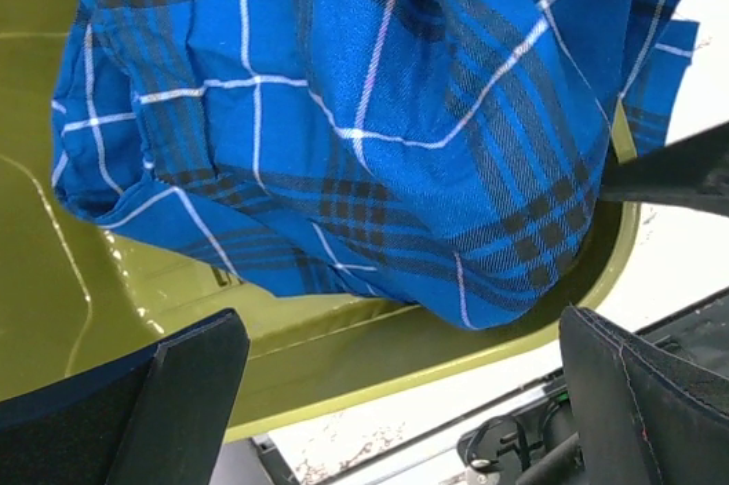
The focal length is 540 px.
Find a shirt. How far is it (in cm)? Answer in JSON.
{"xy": [268, 155], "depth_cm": 26.8}
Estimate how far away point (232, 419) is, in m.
0.293
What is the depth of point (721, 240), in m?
0.402
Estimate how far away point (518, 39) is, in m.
0.169
